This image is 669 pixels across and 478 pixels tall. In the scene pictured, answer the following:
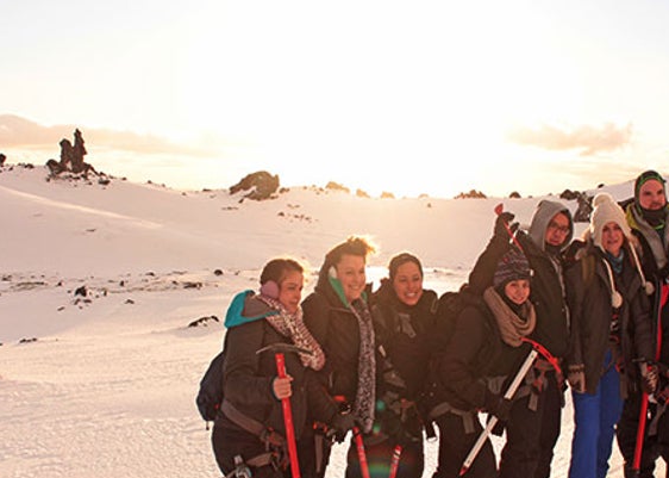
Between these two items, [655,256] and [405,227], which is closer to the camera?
[655,256]

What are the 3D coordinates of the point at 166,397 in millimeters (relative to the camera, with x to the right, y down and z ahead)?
(-2102, 1994, 8805)

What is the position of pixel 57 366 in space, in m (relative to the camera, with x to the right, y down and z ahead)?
(-4.26, 1.99, 11.03)

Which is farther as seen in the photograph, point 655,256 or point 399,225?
point 399,225

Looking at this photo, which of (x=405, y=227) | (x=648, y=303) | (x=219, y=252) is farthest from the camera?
(x=405, y=227)

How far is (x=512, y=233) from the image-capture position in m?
4.44

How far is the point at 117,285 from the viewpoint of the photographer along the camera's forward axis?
21.9m

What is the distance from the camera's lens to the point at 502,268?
4243 mm

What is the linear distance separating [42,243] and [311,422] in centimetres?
3003

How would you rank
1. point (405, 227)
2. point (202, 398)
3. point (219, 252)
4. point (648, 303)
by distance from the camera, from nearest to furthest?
1. point (202, 398)
2. point (648, 303)
3. point (219, 252)
4. point (405, 227)

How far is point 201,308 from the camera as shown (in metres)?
17.2

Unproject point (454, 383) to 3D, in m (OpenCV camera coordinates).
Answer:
(0.71, 0.86, 4.05)

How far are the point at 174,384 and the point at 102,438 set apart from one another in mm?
2261

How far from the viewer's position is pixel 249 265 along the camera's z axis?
29.2 meters

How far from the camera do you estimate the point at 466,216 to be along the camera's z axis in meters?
44.6

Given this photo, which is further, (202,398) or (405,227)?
(405,227)

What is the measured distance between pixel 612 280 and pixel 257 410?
2500 millimetres

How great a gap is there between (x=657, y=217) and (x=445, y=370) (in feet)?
6.90

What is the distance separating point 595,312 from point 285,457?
219 centimetres

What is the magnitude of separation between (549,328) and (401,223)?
130 ft

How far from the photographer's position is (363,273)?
4.12 metres

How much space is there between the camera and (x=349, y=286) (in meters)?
4.06

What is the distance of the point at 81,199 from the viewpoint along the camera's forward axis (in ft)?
154
